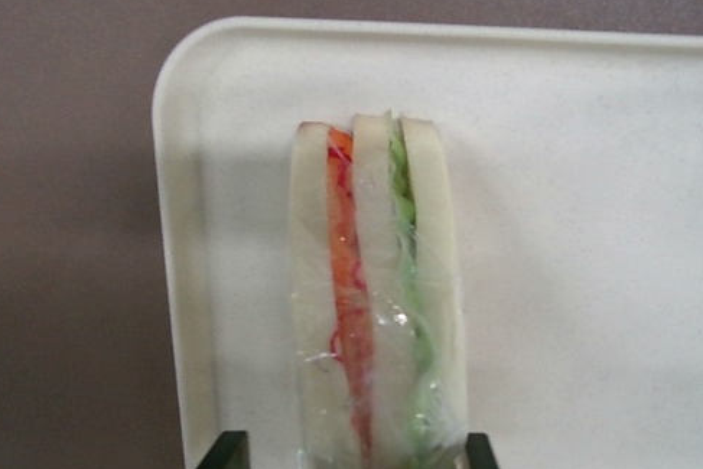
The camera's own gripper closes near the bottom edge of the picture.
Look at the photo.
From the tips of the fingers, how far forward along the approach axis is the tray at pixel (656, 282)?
1.8 in

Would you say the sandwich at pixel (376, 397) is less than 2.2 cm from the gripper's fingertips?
nope

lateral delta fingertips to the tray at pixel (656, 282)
4.1 in to the right

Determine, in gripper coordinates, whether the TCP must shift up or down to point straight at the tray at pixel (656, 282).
up

